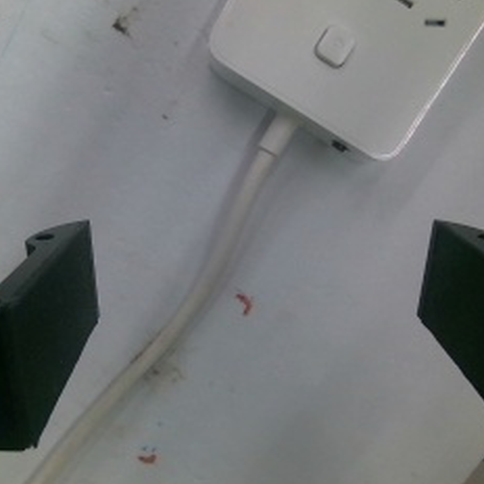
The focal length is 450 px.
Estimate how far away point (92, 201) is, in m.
0.21
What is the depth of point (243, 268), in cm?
21.2
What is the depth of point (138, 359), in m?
0.22
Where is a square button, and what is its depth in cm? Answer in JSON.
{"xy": [339, 44], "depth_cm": 16.6}
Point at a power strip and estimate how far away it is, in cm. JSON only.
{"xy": [361, 65], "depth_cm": 16.8}
